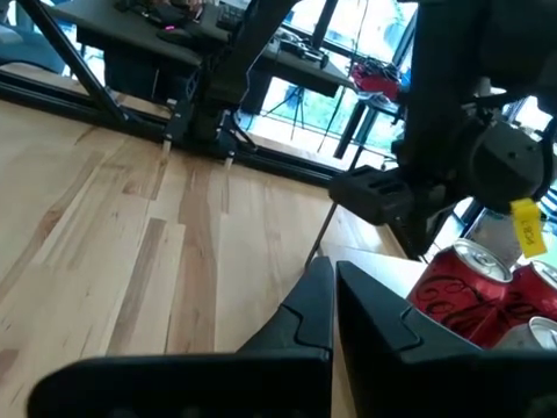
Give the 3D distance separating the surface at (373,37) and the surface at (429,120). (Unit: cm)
About 350.3 cm.

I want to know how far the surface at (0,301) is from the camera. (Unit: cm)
About 32.3 cm.

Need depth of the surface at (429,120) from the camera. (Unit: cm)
About 25.4 cm.

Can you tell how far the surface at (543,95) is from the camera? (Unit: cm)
About 18.5 cm.

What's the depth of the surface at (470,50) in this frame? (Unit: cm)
About 22.4 cm.

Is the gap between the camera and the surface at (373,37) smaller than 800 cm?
Yes.

